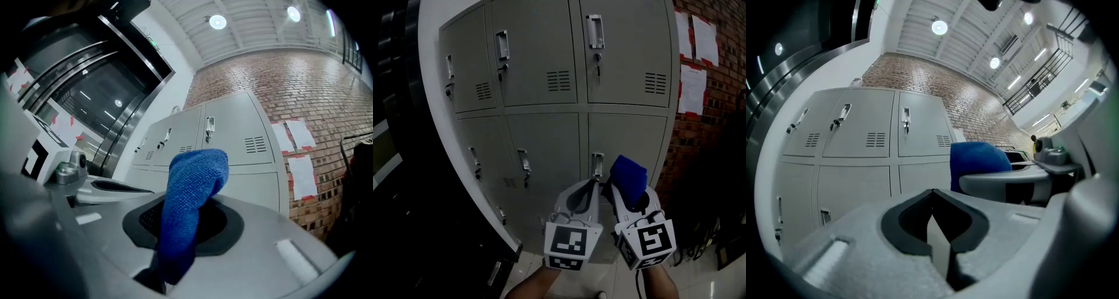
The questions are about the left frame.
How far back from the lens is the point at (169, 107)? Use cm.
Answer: Around 123.1 cm.
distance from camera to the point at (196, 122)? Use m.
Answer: Around 0.482 m.
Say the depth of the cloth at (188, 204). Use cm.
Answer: Around 6.0 cm.
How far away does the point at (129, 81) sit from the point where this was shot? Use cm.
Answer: Around 90.9 cm.
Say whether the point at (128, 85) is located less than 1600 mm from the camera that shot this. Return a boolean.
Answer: True
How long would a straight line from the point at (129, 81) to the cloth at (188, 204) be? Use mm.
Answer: Around 1480 mm.
